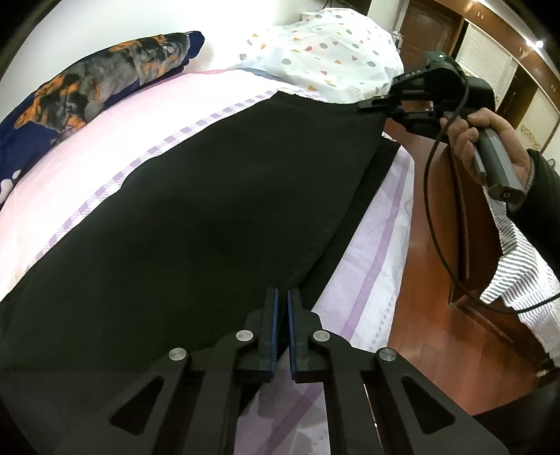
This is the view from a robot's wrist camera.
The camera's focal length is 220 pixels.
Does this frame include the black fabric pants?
yes

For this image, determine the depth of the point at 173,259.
approximately 132 millimeters

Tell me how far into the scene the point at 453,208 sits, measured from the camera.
approximately 1228 millimeters

